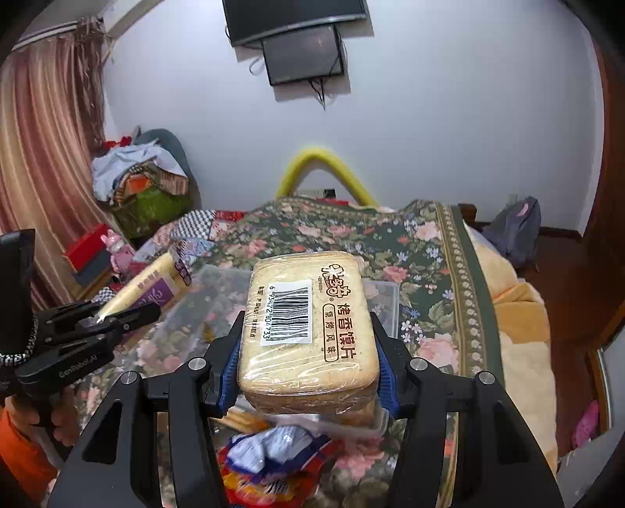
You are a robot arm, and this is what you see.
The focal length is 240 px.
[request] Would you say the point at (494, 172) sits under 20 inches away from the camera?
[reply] No.
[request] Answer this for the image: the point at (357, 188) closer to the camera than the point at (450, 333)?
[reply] No.
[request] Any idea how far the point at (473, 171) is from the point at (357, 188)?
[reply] Roughly 29.1 inches.
